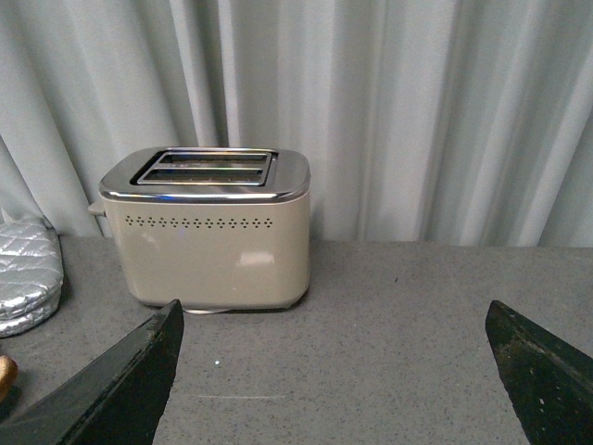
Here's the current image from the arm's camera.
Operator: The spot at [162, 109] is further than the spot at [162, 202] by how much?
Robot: 155 millimetres
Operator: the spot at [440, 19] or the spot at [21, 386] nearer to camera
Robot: The spot at [21, 386]
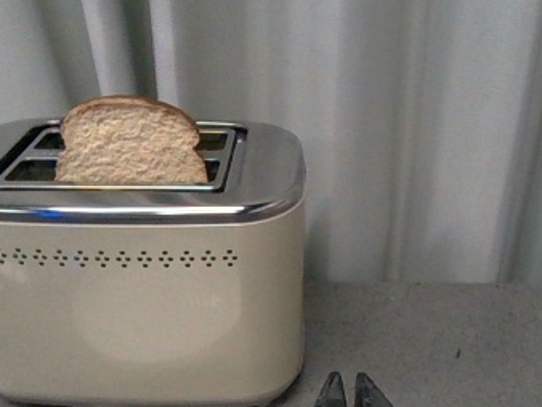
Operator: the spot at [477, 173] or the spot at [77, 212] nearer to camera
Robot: The spot at [77, 212]
